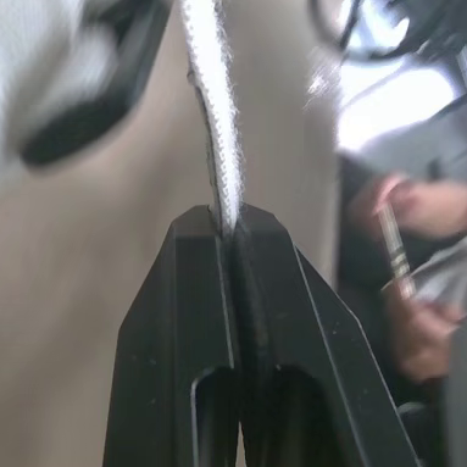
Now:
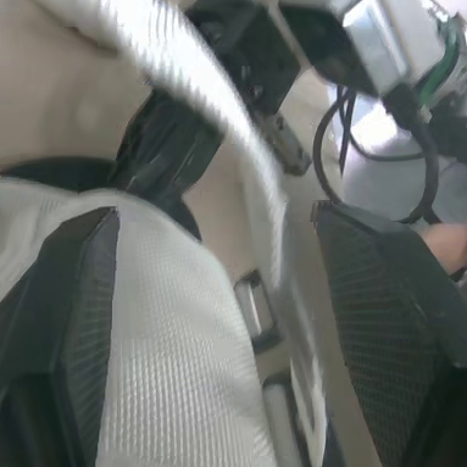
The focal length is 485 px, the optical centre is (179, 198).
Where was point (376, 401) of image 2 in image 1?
on the gripper
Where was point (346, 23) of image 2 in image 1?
out of view
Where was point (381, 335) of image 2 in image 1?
on the gripper
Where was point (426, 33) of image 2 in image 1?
out of view
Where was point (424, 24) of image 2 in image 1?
out of view
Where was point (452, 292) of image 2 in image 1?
on the gripper
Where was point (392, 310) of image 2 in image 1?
on the gripper
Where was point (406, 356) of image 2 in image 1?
on the gripper
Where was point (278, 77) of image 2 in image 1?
out of view
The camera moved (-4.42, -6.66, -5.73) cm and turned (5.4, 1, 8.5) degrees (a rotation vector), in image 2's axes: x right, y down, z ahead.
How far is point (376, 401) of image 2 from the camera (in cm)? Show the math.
In image 1: it moves with the camera, so can't triangulate
Depth by eye ≈ 7.2 cm
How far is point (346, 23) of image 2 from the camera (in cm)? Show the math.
In image 1: out of view, so can't triangulate
Depth by eye ≈ 15.0 cm
